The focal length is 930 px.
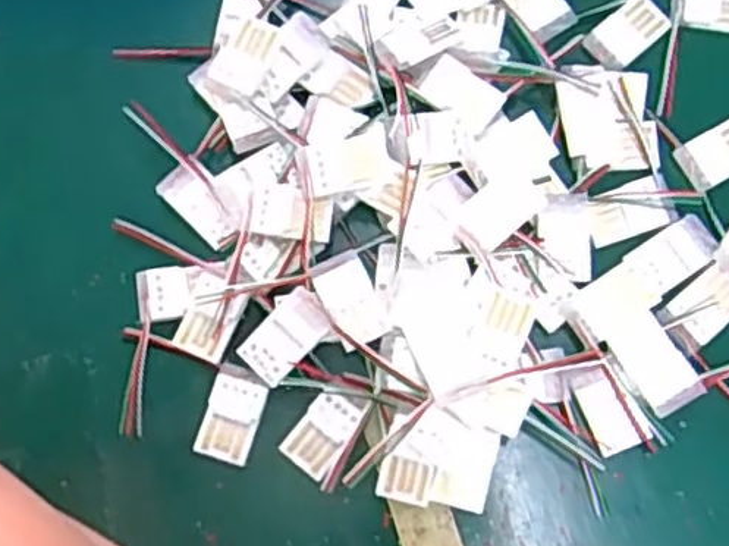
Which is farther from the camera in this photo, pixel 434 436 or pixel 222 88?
pixel 222 88

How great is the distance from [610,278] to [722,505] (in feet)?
0.172

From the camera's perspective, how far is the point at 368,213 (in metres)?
0.214

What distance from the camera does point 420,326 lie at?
19.8 centimetres

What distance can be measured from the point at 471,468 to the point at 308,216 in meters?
0.064

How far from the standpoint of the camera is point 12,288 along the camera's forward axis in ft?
0.695

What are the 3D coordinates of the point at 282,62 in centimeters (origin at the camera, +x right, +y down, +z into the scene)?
(-1.9, -4.8, 21.2)

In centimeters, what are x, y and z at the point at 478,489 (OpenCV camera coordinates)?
(2.4, 4.5, 19.2)

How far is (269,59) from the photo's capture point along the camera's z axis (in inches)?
8.33

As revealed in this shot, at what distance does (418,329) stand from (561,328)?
31 millimetres

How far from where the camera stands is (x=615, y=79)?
8.45 inches

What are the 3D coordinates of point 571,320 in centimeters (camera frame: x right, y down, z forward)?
(4.4, 1.0, 19.8)

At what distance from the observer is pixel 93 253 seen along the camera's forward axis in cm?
21.1

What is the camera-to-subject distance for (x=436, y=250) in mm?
200

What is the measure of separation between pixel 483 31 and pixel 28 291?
4.72 inches

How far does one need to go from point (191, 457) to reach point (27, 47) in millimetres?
107

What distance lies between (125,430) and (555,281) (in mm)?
97

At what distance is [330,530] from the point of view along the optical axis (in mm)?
193

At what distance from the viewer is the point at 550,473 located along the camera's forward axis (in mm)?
193
